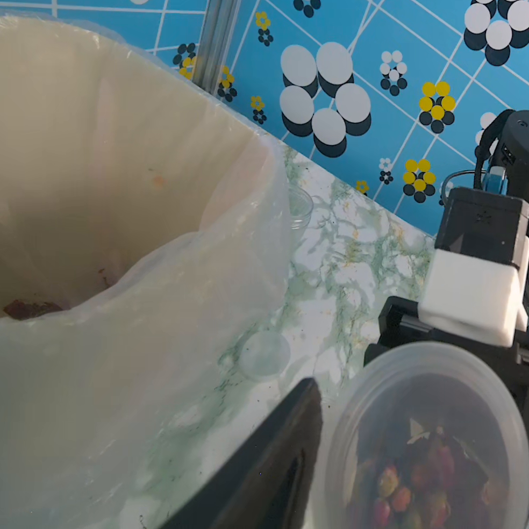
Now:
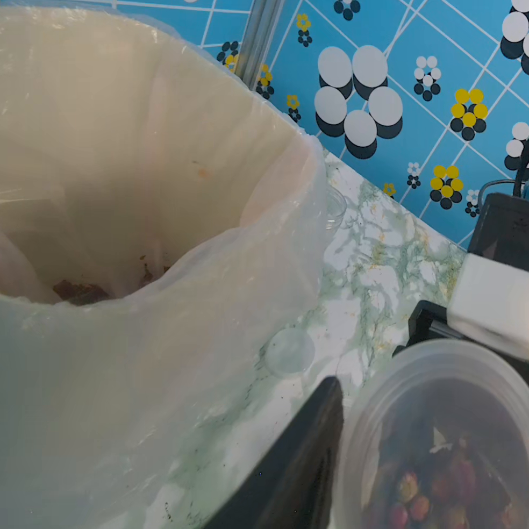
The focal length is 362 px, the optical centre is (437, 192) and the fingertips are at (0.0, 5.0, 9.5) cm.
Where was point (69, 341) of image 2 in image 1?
[14, 357]
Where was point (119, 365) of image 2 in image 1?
[70, 377]
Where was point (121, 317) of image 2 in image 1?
[69, 328]
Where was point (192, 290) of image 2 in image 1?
[145, 297]
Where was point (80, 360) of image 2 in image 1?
[27, 375]
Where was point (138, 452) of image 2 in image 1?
[100, 463]
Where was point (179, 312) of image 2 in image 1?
[133, 319]
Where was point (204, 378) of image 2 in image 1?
[165, 384]
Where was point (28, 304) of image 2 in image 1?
out of view
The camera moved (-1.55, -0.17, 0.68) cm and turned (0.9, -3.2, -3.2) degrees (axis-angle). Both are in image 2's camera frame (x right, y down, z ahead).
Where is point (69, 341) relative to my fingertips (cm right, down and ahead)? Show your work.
In image 1: (14, 357)
Lens distortion: small
Without the rotation = (14, 357) rotated by (-0.9, 3.2, 3.2) degrees = (48, 332)
Disparity in x = 48 - 69 = -21 px
Pixels from centre = 48 - 437 = -389 px
Depth = (focal length × move right - pixels from centre × move ahead) / disparity = (362 × (-1.55) - (-389) × 0.68) / (-21) = (-561.1 - (-264.52)) / (-21) = -296.58 / (-21) = 14.1 cm
Right of the camera ≈ -14.4 cm
Down from the camera ≈ 5.5 cm
Offset = (right, down, depth) - fingertips = (-14.4, 5.5, 14.1) - (0.0, 5.0, 9.5) = (-14.4, 0.5, 4.6) cm
Would the fingertips close on that exact spot? no
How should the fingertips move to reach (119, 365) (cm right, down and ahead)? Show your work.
In image 1: (70, 377)
Lens distortion: small
Without the rotation = (70, 377) rotated by (-0.9, 3.2, 3.2) degrees = (97, 355)
Disparity in x = 97 - 119 = -22 px
Pixels from centre = 97 - 437 = -340 px
Depth = (focal length × move right - pixels from centre × move ahead) / disparity = (362 × (-1.55) - (-340) × 0.68) / (-22) = (-561.1 - (-231.2)) / (-22) = -329.9 / (-22) = 15.0 cm
Right of the camera ≈ -13.3 cm
Down from the camera ≈ 6.7 cm
Offset = (right, down, depth) - fingertips = (-13.3, 6.7, 15.0) - (0.0, 5.0, 9.5) = (-13.3, 1.7, 5.5) cm
Would the fingertips close on that exact spot? no
